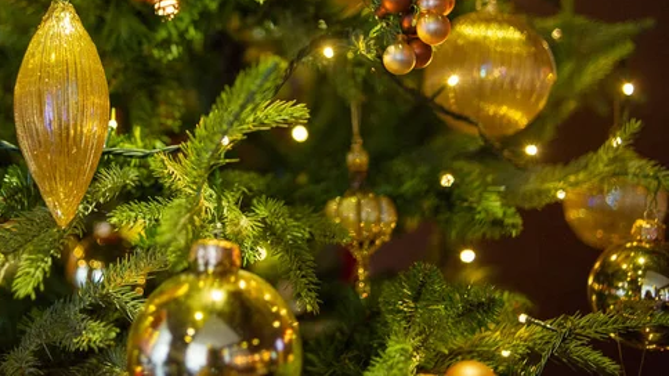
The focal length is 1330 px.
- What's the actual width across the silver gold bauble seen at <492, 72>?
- approximately 4.1 inches
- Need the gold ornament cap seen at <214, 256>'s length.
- approximately 1.1 inches
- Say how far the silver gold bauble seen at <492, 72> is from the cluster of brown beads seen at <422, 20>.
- approximately 9.9 inches
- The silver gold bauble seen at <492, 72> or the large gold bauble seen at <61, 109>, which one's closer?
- the large gold bauble
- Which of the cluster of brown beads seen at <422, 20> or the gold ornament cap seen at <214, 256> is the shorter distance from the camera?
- the gold ornament cap
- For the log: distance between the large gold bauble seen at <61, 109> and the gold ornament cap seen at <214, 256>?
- approximately 5.6 inches
